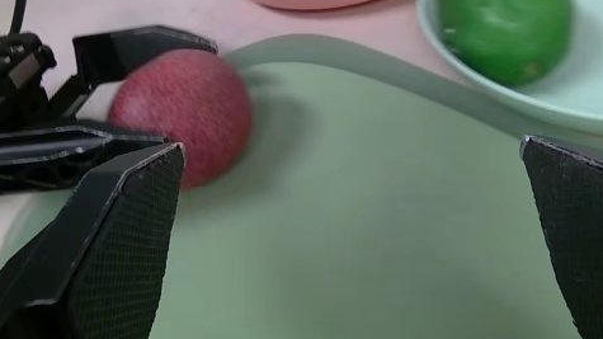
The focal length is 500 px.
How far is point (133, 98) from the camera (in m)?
0.199
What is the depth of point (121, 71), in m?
0.254
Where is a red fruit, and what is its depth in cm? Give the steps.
Pixel: (188, 97)
Opposite edges: (142, 67), (238, 156)
Span in the image = sqrt((238 - 142)^2 + (156 - 67)^2) = 131 px
Actual span ≈ 5.4 cm
Distance from the camera = focal length * actual span / span in the image = 500 * 5.4 / 131 = 20.6 cm
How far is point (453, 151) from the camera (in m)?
0.207
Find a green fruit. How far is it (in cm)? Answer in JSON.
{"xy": [504, 5], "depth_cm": 20.9}
